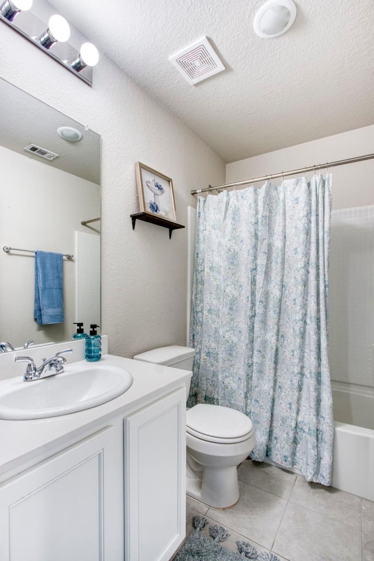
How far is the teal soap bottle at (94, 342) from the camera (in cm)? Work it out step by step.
Edge pixels: (93, 324), (93, 361)
Actual size: about 18.2 cm
Apparent size = 361 - 324 = 37 px
Focal length: about 270 px
Distance from the camera = focal length * actual size / apparent size = 270 * 18.2 / 37 = 132.8 cm
